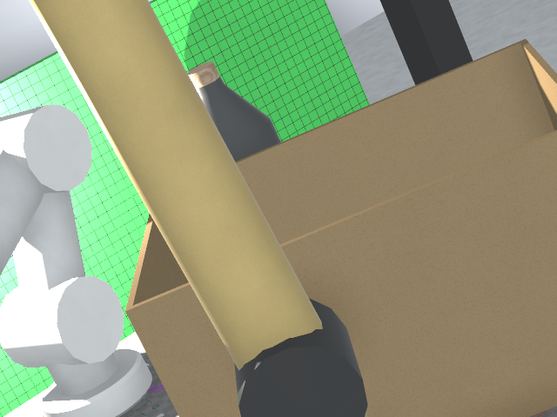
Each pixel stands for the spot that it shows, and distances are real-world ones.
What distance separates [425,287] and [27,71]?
0.707 m

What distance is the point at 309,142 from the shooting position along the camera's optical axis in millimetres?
1374

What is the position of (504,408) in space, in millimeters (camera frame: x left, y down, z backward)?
(-186, 165, -1143)

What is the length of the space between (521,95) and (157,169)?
523 mm

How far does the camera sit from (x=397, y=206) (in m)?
1.086

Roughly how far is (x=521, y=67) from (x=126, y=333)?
63.5cm

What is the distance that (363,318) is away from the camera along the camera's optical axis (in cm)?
111.6

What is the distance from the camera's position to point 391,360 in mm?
1128

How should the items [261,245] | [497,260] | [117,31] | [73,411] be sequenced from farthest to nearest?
[73,411] → [497,260] → [261,245] → [117,31]

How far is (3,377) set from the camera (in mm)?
1648

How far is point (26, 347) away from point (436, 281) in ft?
1.859

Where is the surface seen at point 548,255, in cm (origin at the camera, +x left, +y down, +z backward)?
(-21.5, 3.8, -110.1)

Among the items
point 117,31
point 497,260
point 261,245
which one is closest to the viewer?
point 117,31

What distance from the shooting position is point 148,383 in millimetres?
1535

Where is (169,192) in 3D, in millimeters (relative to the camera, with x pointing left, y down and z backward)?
(76, -11, -964)

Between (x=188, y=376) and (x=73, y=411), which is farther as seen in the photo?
(x=73, y=411)

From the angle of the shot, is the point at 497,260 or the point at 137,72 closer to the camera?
the point at 137,72

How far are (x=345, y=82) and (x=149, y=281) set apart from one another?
717mm

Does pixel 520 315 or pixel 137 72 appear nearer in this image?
pixel 137 72

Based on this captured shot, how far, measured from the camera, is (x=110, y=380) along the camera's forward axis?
151.5cm

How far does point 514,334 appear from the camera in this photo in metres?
1.122

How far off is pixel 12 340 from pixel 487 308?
60.9 centimetres

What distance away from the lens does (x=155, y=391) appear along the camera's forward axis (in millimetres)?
1527
